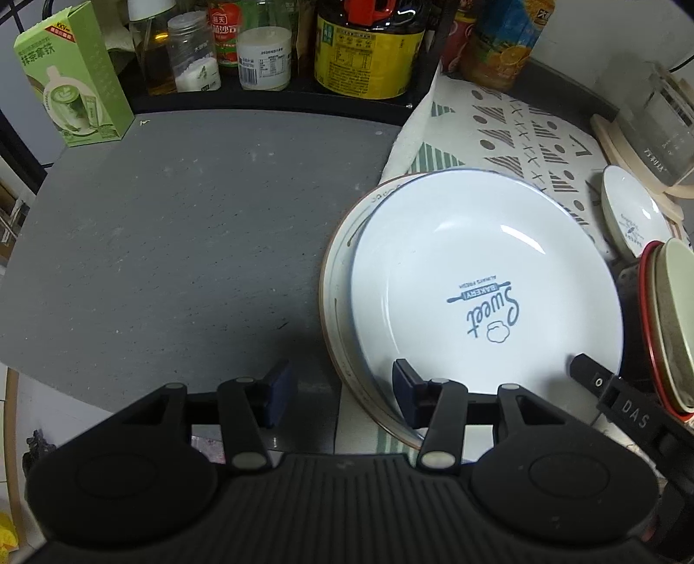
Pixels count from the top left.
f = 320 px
[request] If I'm looking through this camera, how far away is the spot at (330, 302)? A rough figure will do.
[reply] 18 centimeters
[request] Depth estimate for the spot at (130, 176), please. A rough figure will do.
[reply] 24 centimeters
[request] Need depth of the spot at (580, 385) from the camera. A rough figure will do.
[reply] 17 centimeters
[request] which of the spot at (150, 110) and the spot at (245, 344) does the camera see from farther away
[reply] the spot at (150, 110)
[request] Estimate depth: the spot at (137, 250). A rough figure will do.
[reply] 22 centimeters
